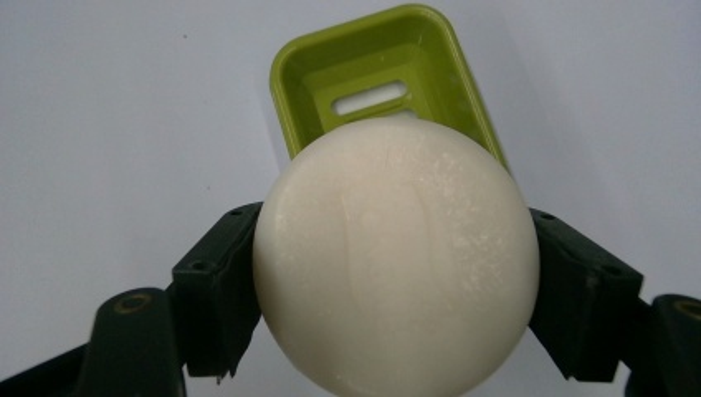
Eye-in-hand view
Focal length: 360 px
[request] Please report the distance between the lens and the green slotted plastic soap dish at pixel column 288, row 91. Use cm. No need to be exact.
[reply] 18 cm.
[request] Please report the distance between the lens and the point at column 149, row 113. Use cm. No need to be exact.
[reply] 21 cm.
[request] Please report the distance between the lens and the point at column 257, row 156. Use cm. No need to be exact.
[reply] 21 cm.
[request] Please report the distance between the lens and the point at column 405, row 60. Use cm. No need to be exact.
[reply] 19 cm.
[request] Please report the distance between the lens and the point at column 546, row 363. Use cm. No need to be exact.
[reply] 18 cm.
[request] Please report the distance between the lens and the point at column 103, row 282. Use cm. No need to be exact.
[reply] 20 cm.
